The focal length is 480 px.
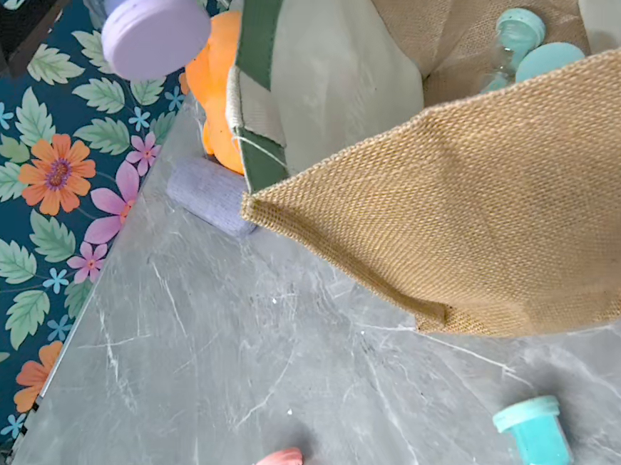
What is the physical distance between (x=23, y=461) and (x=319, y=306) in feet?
1.426

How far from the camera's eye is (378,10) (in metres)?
0.388

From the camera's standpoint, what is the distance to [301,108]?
299 millimetres

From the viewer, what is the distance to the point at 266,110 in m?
0.263

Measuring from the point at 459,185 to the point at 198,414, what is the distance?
378 mm

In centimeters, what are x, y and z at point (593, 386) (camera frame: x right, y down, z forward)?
(19.4, 9.8, 31.8)

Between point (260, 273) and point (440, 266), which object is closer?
point (440, 266)

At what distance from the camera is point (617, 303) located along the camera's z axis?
31.4 cm

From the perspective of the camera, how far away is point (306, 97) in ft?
1.007

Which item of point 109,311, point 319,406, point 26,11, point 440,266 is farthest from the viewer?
point 109,311

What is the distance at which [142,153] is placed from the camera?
2.476ft

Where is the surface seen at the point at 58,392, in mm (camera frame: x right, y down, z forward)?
(-317, 189, 614)

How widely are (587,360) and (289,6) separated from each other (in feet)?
0.983

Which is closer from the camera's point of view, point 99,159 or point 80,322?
point 80,322

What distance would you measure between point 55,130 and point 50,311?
23.9 cm

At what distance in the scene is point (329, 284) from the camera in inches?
18.17

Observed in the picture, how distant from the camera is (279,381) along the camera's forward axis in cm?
45.0

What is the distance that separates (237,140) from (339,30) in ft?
0.516

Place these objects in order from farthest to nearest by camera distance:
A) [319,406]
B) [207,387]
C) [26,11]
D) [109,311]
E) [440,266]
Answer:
[109,311] > [207,387] > [319,406] > [440,266] > [26,11]

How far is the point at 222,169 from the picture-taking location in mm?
557

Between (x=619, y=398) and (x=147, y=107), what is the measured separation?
692 mm

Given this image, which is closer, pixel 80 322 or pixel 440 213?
pixel 440 213

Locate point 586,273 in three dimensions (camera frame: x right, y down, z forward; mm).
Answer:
(152, 21, 257)
